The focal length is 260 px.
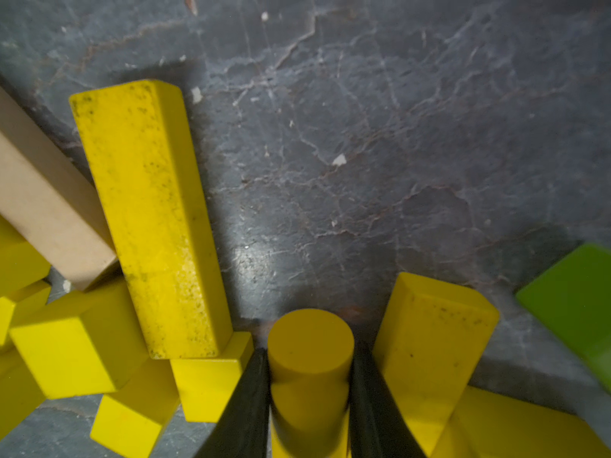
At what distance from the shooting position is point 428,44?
76mm

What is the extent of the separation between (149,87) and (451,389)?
134 mm

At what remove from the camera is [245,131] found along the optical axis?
0.089 metres

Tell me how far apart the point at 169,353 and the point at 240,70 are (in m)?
0.101

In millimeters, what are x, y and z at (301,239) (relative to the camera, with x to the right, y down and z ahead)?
(-2, 3, 98)

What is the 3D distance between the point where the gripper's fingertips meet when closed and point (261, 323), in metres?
0.026

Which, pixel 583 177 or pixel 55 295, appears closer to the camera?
pixel 583 177

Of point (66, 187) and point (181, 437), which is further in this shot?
point (181, 437)

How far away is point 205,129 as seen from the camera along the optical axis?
0.295 feet

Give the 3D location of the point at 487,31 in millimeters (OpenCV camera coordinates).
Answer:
(53, -54, 73)

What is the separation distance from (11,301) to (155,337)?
61mm

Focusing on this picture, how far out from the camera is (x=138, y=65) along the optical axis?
8.6 cm

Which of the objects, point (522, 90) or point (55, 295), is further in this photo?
point (55, 295)

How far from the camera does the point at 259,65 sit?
0.082 m

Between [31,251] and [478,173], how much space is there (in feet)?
0.545

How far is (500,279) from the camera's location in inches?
3.71

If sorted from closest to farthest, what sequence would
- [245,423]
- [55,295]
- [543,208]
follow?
[245,423] → [543,208] → [55,295]

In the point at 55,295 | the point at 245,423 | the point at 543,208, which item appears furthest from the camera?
the point at 55,295

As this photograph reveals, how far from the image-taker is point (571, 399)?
10.6 centimetres

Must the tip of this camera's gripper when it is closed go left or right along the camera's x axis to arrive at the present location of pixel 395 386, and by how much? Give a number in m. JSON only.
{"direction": "right", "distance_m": 0.032}

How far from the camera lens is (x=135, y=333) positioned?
99 millimetres

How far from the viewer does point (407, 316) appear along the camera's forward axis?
0.086 meters

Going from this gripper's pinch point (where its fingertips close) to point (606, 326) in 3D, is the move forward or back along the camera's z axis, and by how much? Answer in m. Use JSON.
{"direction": "back", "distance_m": 0.028}

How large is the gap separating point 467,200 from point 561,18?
52mm

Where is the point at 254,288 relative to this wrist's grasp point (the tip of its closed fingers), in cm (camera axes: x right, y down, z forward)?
(-2.2, -2.5, 1.0)

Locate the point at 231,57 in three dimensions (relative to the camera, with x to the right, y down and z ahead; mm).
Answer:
(-24, -53, 82)

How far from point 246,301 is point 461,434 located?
8.9 cm
